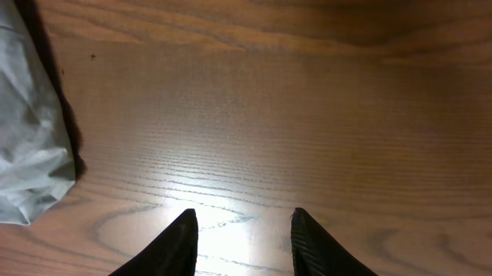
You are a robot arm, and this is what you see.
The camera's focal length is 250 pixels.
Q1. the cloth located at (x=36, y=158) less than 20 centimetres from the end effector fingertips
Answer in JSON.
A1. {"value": false}

